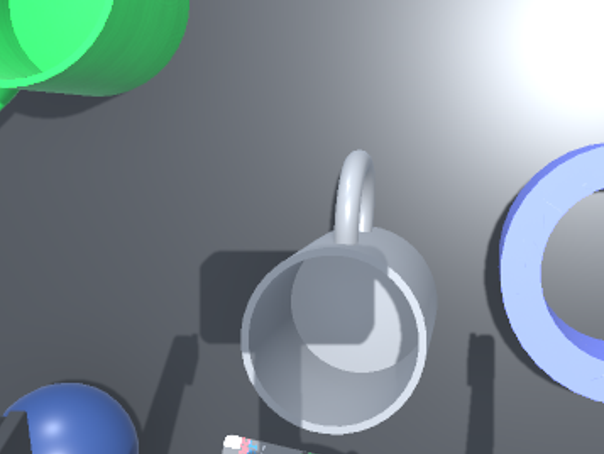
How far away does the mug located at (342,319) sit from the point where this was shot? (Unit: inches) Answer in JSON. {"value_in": 18.2}
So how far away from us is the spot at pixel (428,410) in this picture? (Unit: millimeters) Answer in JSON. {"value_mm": 464}
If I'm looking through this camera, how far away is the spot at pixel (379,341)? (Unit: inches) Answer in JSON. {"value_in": 18.1}
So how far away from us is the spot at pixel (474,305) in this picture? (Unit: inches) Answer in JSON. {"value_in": 17.9}
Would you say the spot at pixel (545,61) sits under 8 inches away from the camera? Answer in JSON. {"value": false}
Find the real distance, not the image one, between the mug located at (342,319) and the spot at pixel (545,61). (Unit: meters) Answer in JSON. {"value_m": 0.153}
